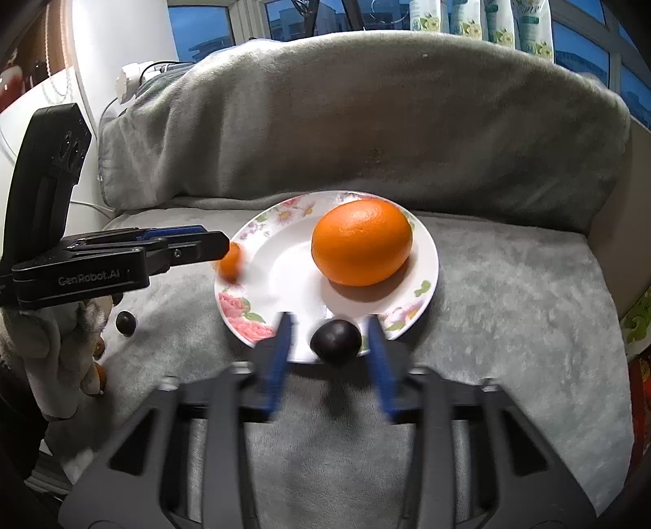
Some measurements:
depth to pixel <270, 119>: 0.221 m
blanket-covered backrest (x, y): <366, 114>
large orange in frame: Yes
